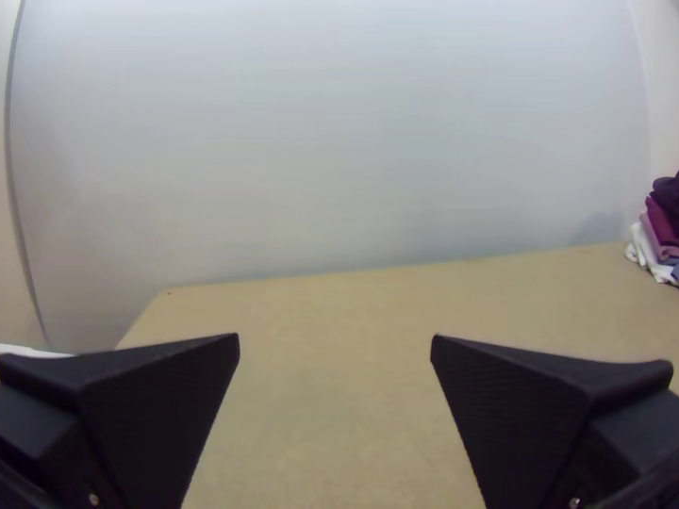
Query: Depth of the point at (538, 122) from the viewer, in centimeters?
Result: 57.8 cm
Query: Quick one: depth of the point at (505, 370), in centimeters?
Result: 6.5 cm
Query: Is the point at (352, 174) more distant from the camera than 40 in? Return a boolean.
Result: False
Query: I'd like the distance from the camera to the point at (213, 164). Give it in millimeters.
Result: 507 mm
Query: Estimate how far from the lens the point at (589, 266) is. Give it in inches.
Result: 20.1 in
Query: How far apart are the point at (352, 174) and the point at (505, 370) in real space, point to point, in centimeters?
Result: 51.7 cm
